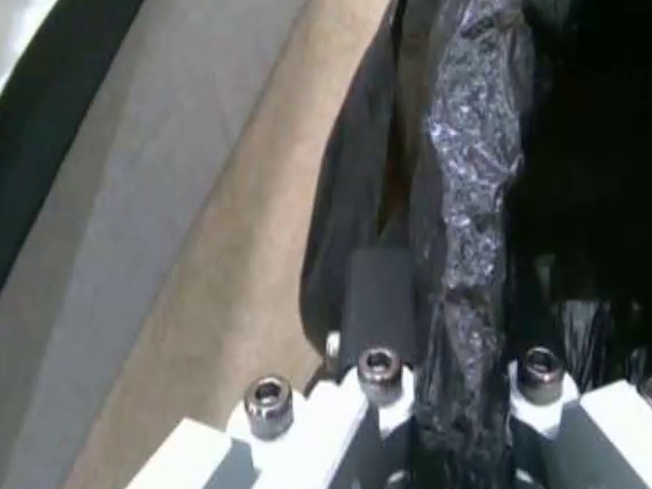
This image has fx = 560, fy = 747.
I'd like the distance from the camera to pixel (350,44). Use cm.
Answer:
63.5 centimetres
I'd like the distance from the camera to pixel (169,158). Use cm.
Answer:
52.5 centimetres
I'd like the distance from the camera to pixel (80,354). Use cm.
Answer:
47.9 centimetres
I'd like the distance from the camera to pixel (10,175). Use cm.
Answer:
33.3 centimetres
